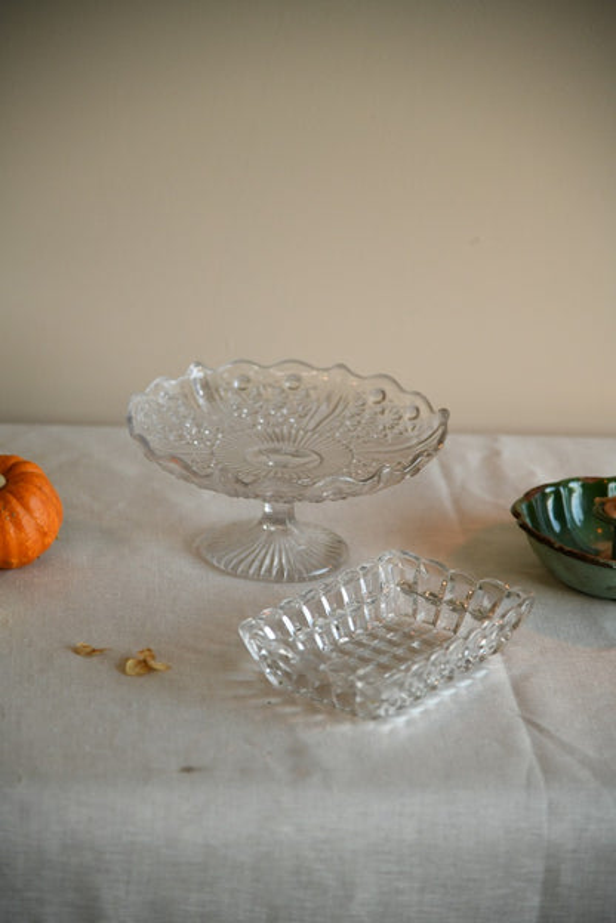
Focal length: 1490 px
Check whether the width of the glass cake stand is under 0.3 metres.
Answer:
yes
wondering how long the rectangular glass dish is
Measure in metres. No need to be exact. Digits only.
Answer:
0.17
